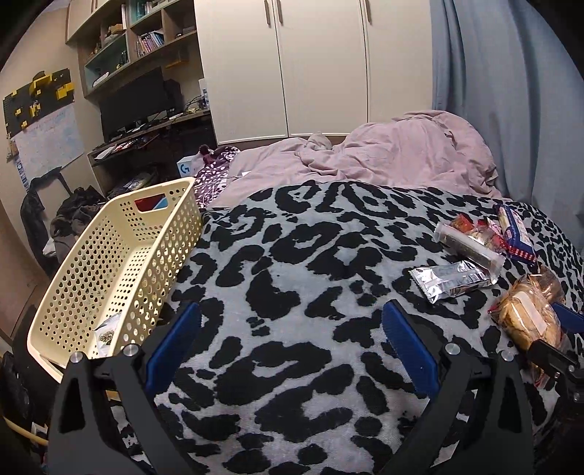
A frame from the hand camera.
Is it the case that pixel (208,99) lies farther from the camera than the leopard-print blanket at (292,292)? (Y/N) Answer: Y
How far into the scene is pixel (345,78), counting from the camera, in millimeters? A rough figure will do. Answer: Roughly 929 mm
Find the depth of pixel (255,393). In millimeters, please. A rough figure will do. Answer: Roughly 128 mm
